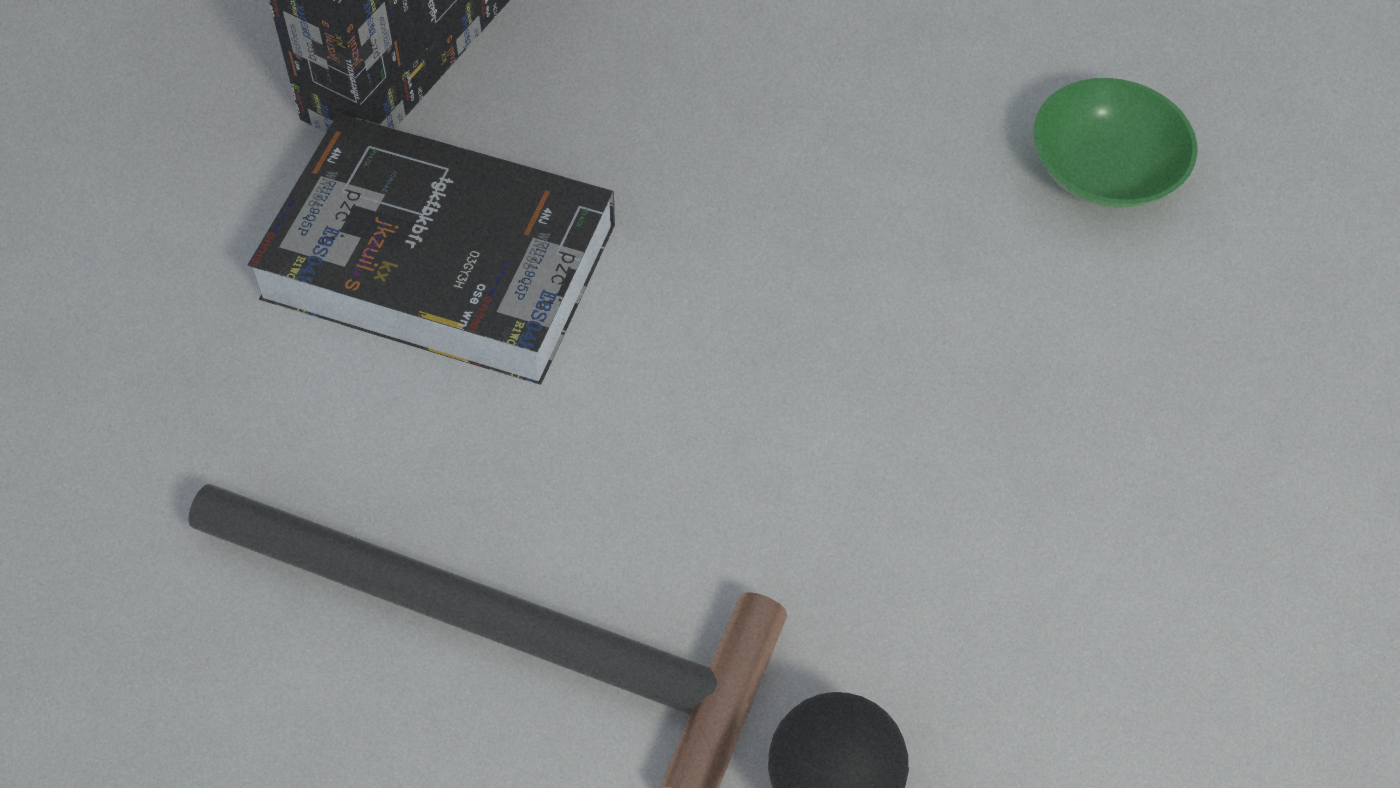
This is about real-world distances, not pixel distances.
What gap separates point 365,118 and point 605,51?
0.549 ft

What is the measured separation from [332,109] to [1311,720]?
648 millimetres

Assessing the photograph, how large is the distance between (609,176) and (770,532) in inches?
10.20

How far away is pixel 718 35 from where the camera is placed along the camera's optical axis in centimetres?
112.2

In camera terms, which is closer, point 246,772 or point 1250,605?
point 246,772

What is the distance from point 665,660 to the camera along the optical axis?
0.864 metres

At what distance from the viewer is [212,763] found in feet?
2.811

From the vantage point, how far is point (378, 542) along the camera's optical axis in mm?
923

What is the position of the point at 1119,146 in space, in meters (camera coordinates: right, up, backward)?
(0.258, 0.152, -1.074)

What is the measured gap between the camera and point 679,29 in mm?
1124

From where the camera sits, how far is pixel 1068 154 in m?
1.069

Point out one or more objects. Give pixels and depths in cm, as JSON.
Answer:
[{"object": "book", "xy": [436, 247], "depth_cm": 98.5}, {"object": "bowl", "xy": [1114, 142], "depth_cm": 107.5}]

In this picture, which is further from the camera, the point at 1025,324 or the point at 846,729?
the point at 1025,324

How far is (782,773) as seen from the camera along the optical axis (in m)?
0.810

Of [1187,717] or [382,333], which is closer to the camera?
[1187,717]

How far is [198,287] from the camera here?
1.008 m

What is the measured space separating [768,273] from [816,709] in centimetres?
30.1

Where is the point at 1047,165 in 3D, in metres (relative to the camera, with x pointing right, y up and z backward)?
(0.206, 0.136, -1.034)
